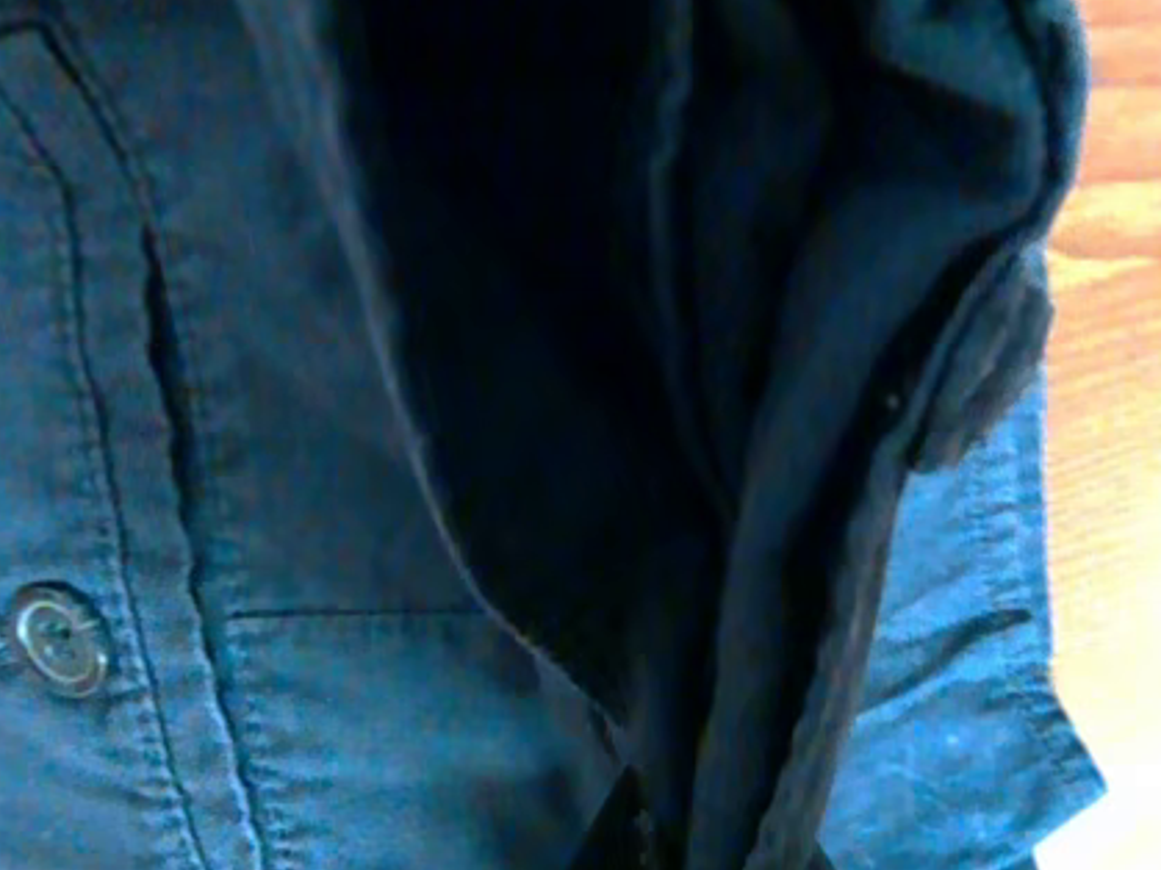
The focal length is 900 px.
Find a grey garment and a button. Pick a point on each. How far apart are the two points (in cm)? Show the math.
Grey garment: pixel (289, 815), depth: about 21.3 cm
Button: pixel (56, 624), depth: about 19.4 cm
Difference in the image plane: about 6.4 cm
Depth difference = 21.3 - 19.4 = 1.9 cm
Straight-line distance = sqrt(difference in the image plane^2 + depth difference^2) = sqrt(6.4^2 + 1.9^2) = 6.7 cm
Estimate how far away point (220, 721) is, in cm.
20.5
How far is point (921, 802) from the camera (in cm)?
27.6
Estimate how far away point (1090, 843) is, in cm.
30.7
